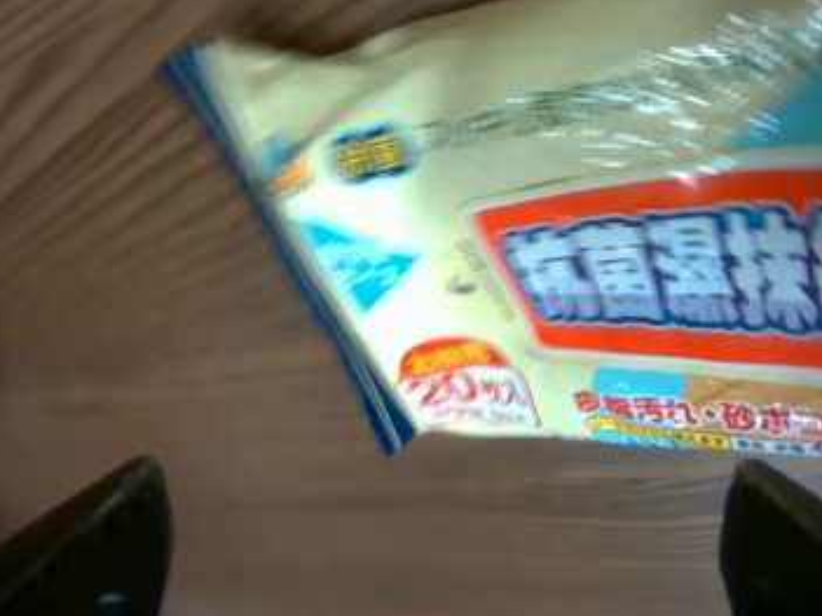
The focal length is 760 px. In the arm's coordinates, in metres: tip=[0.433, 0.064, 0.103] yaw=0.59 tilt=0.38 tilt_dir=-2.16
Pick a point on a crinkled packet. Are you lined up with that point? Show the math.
Crinkled packet: pixel (748, 200)
Spot straight below the gripper: (571, 214)
Offset right in the image ≈ 0.031 m
Offset up in the image ≈ 0.010 m
Image right, in the arm's axes = (cos(yaw), sin(yaw)) = (cos(0.59), sin(0.59)) = (0.831, 0.556)
Image up, in the arm's axes = (-sin(yaw), cos(yaw)) = (-0.556, 0.831)
Move = offset right × image right + offset up × image up = 0.031 × (0.831, 0.556) + 0.010 × (-0.556, 0.831) = (0.020, 0.026) m
Target = tip + move = (0.433, 0.064) + (0.020, 0.026) = (0.453, 0.090) m
Length of the move = √(0.020² + 0.026²) = 0.033 m
Lined up (within 0.02 m)? 0.033 ≥ 0.02, so no
